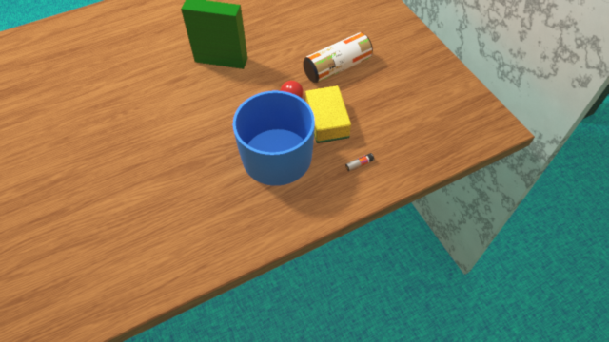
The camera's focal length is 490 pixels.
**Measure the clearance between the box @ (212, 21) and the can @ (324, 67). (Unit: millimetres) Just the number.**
118

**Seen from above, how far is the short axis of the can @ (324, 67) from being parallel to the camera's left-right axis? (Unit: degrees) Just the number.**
58

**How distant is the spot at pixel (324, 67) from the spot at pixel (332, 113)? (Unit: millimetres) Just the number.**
109

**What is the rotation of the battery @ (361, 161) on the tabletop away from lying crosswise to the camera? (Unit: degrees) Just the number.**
28

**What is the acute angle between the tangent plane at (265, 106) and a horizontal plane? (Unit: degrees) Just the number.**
88

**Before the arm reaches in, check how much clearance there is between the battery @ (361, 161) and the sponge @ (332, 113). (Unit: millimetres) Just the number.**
50

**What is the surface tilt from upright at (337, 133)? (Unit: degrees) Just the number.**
0

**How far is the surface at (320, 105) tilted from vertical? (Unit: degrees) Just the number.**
90

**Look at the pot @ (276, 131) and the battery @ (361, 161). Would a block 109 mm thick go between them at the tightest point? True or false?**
False.

